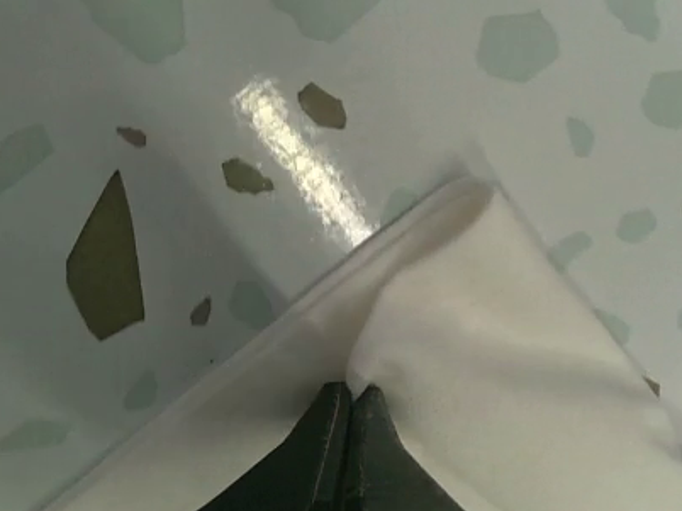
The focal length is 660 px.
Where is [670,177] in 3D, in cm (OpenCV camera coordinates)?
(8.2, -2.0, 16.0)

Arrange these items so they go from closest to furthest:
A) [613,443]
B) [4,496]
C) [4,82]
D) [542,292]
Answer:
[4,82], [4,496], [542,292], [613,443]

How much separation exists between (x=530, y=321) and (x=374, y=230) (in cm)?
4.9

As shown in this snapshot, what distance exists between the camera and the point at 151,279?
13.2cm

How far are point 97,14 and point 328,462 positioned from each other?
83 millimetres

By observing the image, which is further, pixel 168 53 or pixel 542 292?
pixel 542 292

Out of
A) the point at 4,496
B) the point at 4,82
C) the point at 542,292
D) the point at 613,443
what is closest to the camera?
the point at 4,82

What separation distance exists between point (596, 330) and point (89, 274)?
12.2cm

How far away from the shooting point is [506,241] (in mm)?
151

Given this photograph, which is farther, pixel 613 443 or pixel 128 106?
pixel 613 443

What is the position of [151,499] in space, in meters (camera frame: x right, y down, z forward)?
(-0.043, 0.055, 0.149)

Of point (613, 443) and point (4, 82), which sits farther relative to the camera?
point (613, 443)

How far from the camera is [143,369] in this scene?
0.453ft

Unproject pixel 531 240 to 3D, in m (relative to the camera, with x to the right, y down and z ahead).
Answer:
(0.045, -0.004, 0.154)

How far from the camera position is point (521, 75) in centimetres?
14.0

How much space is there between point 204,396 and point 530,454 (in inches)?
3.56

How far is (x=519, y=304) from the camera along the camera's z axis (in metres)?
0.159

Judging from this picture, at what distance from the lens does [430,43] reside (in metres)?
0.132

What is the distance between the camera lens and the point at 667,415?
189 mm

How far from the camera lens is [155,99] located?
122 mm

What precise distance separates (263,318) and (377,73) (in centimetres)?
5.5

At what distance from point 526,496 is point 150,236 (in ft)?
0.416

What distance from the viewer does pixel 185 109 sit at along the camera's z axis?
0.124 m
